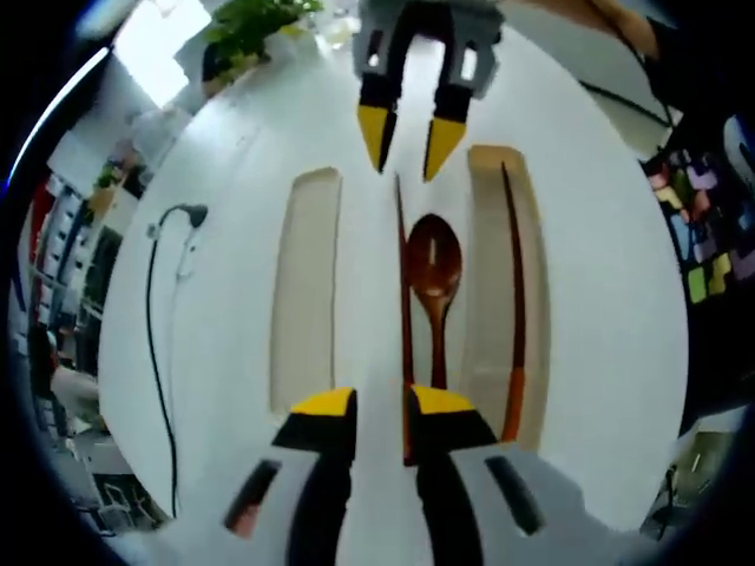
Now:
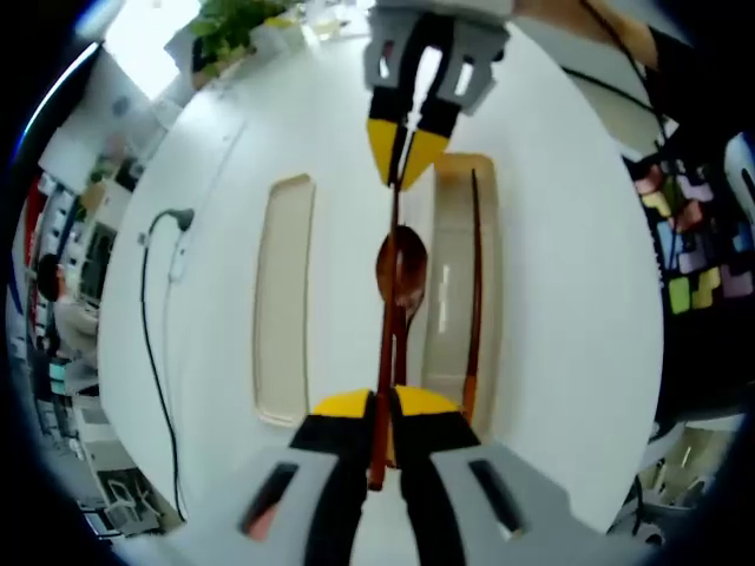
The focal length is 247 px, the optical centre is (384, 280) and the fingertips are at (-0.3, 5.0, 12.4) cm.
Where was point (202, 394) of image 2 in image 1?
[208, 396]
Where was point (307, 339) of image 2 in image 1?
[332, 335]
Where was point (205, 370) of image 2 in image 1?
[214, 371]
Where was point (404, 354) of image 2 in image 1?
[441, 347]
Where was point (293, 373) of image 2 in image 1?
[315, 372]
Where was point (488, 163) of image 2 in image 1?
[517, 156]
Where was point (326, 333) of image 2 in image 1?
[354, 328]
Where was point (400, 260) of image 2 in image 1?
[433, 249]
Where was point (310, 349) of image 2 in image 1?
[336, 346]
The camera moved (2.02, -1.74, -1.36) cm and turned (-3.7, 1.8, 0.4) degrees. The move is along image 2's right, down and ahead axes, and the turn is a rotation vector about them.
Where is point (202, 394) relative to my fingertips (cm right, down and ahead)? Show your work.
Match in image 1: (208, 396)
Lens distortion: too large to triangulate
Estimated depth ≈ 20.0 cm
Right of the camera ≈ -20.6 cm
Down from the camera ≈ 12.9 cm
Offset = (right, down, depth) - fingertips = (-20.6, 12.9, 20.0) - (-0.3, 5.0, 12.4) = (-20.3, 7.9, 7.6) cm
Between the fingers? no
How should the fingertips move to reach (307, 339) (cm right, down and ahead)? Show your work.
Match in image 1: (332, 335)
Lens distortion: too large to triangulate
Estimated depth ≈ 19.1 cm
Right of the camera ≈ -6.3 cm
Down from the camera ≈ 4.8 cm
Offset = (right, down, depth) - fingertips = (-6.3, 4.8, 19.1) - (-0.3, 5.0, 12.4) = (-6.0, -0.2, 6.7) cm
Between the fingers? no
